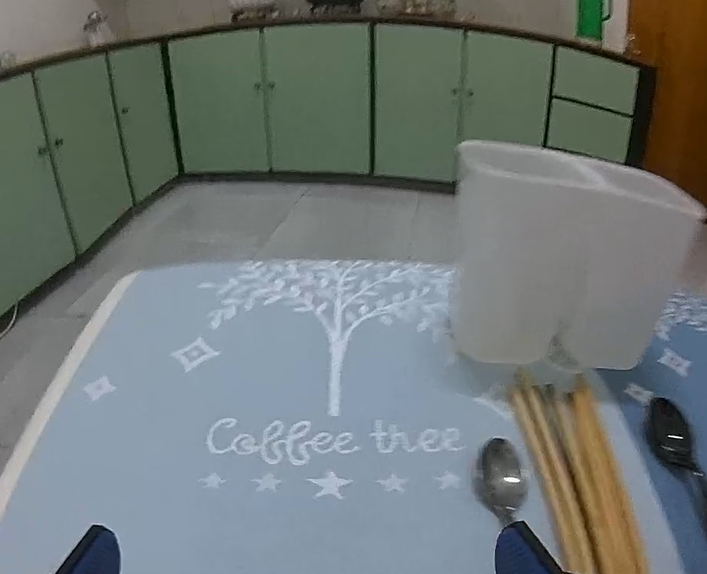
Prompt: Report the depth value at the surface at 80,505. Reply in plain English.
Response: Around 18.6 cm.

Prompt: Range to the surface at 674,479? Reply in plain English.
Response: Approximately 20.9 cm.

Prompt: The surface at 122,210 is how far from the camera? Reply in plain English.
Response: Looks like 179.0 cm.

Prompt: Report the depth value at the surface at 97,422. Reply in plain English.
Response: 23.5 cm or so.

Prompt: Camera-to-surface at 281,374 range? Reply in plain English.
Response: The camera is 27.5 cm from the surface at 281,374.

Prompt: Depth estimate for the surface at 46,538, please. Reply in plain English.
Response: The camera is 16.7 cm from the surface at 46,538.

